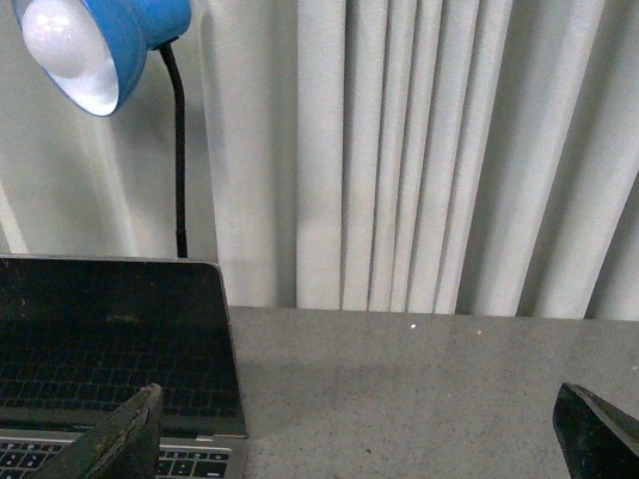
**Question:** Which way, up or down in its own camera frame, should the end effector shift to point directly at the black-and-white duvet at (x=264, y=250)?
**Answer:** Can't see any black-and-white duvet

